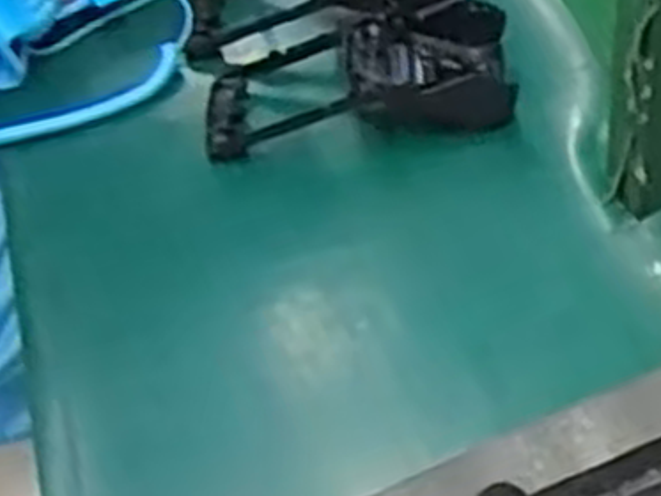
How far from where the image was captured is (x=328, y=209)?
73.0 cm

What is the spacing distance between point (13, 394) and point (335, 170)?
1.397 feet

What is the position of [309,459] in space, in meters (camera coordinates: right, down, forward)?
(-0.010, 0.104, 0.639)

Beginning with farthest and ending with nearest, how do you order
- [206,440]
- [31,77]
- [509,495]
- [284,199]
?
[31,77], [284,199], [206,440], [509,495]

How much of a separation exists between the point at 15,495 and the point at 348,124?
3.179 ft

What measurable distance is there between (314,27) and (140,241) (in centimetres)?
16.9

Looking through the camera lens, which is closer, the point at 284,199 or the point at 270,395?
the point at 270,395

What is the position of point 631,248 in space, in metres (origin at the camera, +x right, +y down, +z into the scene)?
(0.154, 0.001, 0.642)

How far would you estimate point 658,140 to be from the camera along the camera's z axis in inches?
24.39

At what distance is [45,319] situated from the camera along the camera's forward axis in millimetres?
717

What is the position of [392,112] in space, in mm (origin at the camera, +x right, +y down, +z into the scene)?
(36, -78, 728)

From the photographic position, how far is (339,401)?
0.65 meters

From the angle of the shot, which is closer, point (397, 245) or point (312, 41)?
point (397, 245)

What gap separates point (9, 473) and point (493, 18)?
100.8 centimetres

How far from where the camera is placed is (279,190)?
2.429ft

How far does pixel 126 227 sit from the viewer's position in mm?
742

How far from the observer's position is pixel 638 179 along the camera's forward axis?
632 mm

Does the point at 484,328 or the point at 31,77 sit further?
the point at 31,77

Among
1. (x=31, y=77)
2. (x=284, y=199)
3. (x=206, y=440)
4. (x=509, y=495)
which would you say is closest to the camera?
(x=509, y=495)

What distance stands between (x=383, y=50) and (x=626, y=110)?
7.60 inches

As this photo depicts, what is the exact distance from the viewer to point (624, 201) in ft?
2.16

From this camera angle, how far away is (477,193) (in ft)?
2.32

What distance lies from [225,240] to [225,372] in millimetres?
89
